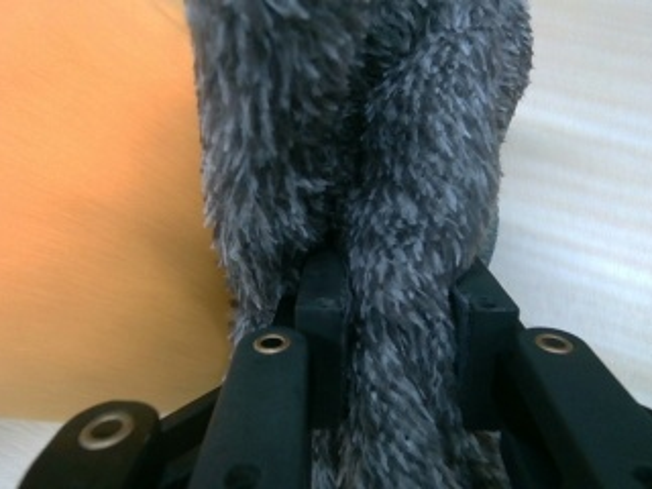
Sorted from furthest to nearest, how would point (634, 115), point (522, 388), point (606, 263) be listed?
point (634, 115) > point (606, 263) > point (522, 388)

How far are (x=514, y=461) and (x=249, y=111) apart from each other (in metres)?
0.069

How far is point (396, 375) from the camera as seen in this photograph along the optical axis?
7.3cm

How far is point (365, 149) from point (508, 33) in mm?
37

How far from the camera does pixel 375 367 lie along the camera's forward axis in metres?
0.074

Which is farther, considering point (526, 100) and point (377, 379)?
point (526, 100)

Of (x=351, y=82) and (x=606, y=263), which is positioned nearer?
(x=351, y=82)

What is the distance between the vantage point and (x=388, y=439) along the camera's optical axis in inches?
2.81

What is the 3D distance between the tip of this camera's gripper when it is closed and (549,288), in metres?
0.074

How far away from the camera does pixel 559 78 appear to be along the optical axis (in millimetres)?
188

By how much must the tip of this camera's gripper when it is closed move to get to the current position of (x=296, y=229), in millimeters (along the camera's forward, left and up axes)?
(-27, 20, 9)

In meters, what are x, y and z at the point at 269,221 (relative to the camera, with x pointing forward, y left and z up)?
(0.083, 0.010, 0.004)

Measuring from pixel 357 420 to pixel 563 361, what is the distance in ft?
0.110

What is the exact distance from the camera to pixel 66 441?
0.056 metres

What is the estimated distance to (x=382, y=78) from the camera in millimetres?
81

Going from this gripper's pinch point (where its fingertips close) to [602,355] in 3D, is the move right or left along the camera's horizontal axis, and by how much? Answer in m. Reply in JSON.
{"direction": "right", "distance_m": 0.074}

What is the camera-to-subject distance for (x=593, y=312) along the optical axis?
143 millimetres

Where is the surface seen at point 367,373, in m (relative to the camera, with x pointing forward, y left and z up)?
(0.074, -0.007, -0.022)

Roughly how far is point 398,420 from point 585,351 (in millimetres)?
31

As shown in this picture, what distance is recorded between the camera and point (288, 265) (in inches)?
3.45

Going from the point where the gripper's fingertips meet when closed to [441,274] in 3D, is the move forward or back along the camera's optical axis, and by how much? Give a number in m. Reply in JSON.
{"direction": "back", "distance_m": 0.035}

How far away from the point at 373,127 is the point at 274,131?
0.061 ft

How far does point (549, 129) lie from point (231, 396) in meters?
0.172

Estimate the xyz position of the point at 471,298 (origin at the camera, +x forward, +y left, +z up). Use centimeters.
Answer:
(7.3, -2.4, -0.9)

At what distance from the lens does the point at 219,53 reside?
2.71 inches

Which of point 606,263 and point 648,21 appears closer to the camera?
point 606,263

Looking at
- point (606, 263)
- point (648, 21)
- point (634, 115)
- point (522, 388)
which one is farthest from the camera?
point (648, 21)
